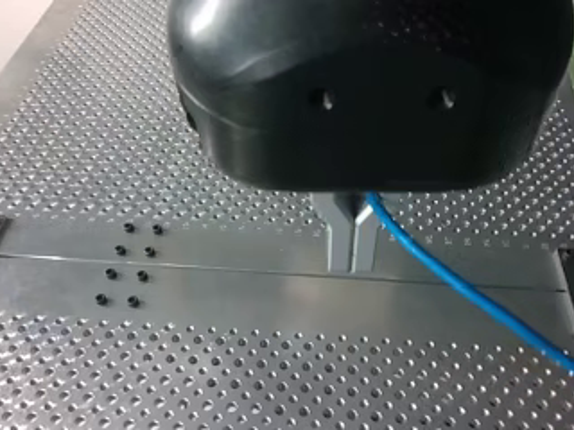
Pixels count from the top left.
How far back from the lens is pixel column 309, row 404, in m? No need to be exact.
Around 0.45 metres
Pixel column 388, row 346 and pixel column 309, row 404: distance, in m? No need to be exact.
Around 0.09 metres
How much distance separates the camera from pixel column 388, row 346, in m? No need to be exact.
Around 0.49 metres
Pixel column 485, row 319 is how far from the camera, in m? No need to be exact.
Around 0.50 metres
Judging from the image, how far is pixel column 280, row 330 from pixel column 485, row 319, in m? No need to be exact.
Around 0.19 metres
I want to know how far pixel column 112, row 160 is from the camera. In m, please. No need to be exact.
Around 0.66 metres
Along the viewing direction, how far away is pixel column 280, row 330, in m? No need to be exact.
Around 0.50 metres
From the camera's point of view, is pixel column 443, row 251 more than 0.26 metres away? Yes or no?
Yes
